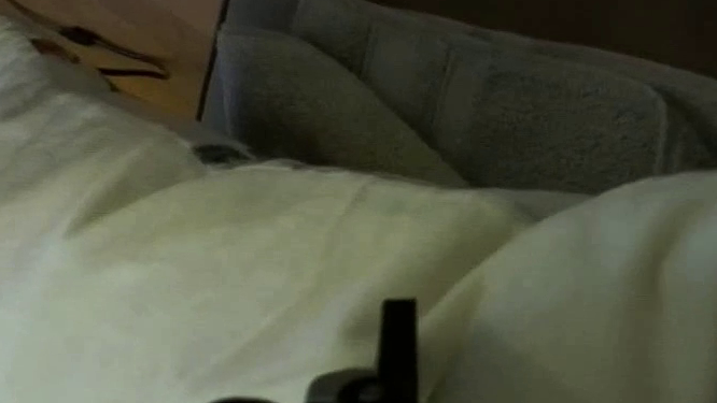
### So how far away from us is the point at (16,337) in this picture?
Approx. 10.1in.

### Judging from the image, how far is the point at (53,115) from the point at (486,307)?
Approx. 10.1in.

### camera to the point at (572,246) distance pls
Approx. 5.9in.

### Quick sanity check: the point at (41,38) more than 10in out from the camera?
Yes.

